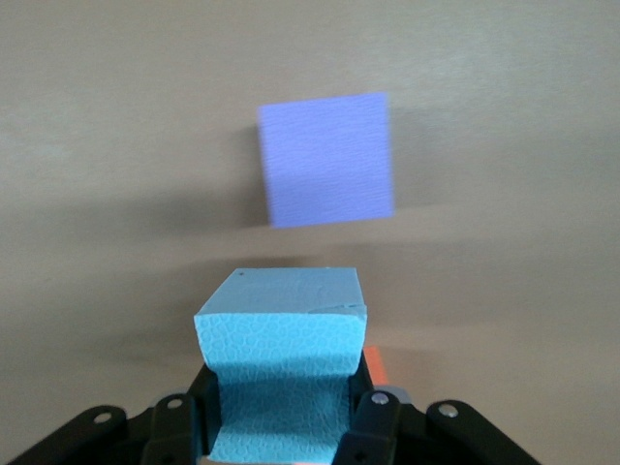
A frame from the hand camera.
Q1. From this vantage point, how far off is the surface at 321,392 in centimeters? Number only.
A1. 13.7

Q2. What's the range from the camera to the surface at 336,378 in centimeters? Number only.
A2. 13.5

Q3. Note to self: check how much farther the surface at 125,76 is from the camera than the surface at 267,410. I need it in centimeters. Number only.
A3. 7.5

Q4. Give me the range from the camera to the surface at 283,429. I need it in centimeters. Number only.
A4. 14.3

